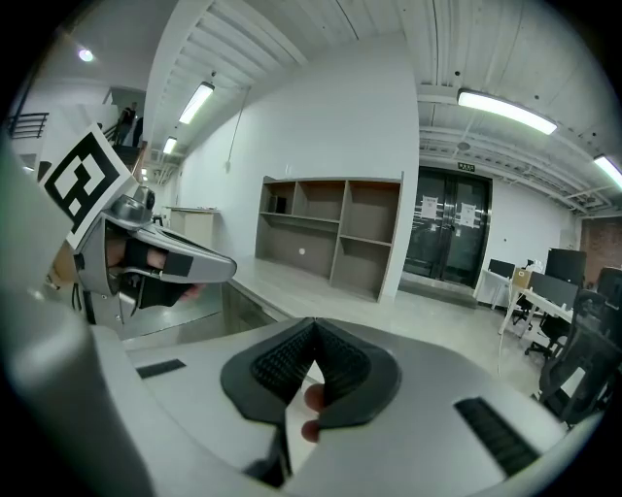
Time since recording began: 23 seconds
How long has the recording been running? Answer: 23 seconds
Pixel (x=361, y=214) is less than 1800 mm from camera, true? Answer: Yep
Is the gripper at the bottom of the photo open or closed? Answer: Closed, with the tips together
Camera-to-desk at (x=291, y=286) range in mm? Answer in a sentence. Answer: The desk at (x=291, y=286) sits about 666 mm away.
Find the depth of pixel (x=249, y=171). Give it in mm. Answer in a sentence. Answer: That's 1248 mm.
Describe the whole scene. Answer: This is a wide, fisheye view of an office with white walls and a white ceiling with long lights. A mostly empty grey shelf unit with wooden edges stands on a long surface in the middle, with dark double doors, desks, monitors and office chairs to the right. Black gripper fingers are in the foreground, and another handheld gripper device with a black and white marker is on the left.
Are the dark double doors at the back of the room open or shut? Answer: The dark double doors are shut.
